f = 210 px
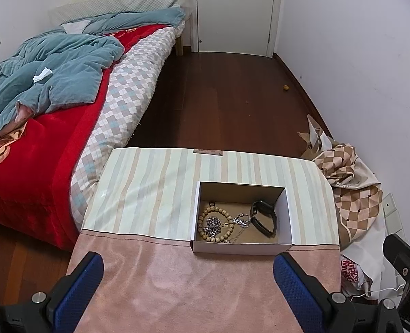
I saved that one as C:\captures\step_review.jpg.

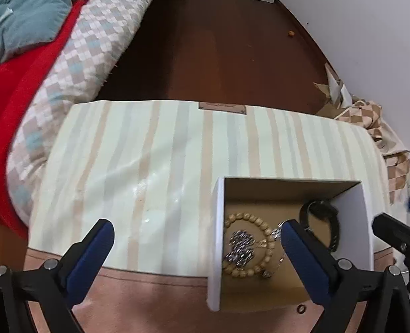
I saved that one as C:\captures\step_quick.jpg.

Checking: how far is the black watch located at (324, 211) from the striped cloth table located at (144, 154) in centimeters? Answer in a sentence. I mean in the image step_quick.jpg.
The black watch located at (324, 211) and the striped cloth table located at (144, 154) sit about 24.3 cm from each other.
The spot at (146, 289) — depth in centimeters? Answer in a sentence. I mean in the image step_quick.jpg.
From where the picture was taken, the spot at (146, 289) is about 19.1 cm away.
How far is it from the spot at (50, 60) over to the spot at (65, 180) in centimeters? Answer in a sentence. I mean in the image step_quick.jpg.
The vector from the spot at (50, 60) to the spot at (65, 180) has a length of 27.2 cm.
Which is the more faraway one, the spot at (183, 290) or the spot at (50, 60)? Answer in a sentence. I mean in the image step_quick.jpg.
As for the spot at (183, 290) and the spot at (50, 60), the farther away is the spot at (50, 60).
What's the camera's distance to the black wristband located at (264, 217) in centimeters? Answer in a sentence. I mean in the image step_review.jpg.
Looking through the camera, the black wristband located at (264, 217) is about 41.7 cm away.
